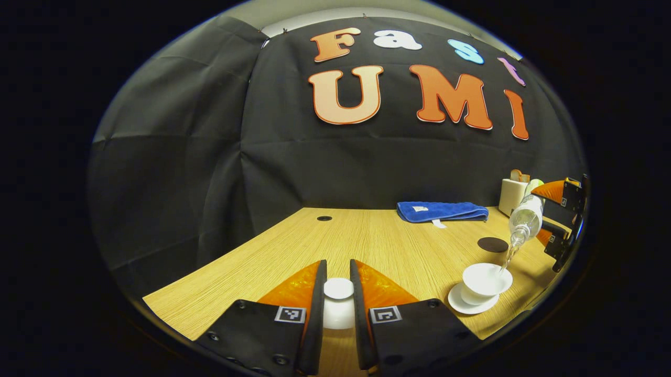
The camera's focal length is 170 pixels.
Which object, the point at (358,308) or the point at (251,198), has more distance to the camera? The point at (251,198).
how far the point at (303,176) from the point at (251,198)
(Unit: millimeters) Around 272 mm.
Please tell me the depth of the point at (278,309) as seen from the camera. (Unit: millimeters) Around 64 mm.
